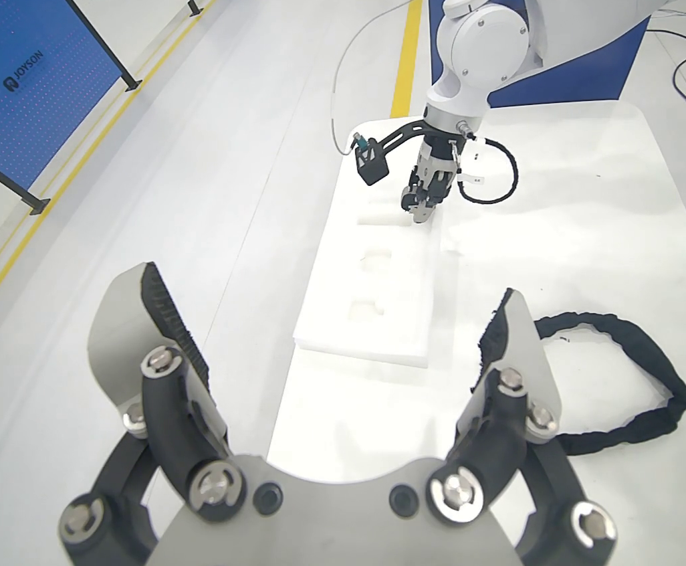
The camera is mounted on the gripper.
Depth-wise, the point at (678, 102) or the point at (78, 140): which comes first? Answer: The point at (678, 102)
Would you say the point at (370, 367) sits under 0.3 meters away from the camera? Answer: No
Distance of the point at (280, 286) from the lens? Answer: Around 1.35 meters
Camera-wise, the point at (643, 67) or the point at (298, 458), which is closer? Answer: The point at (298, 458)
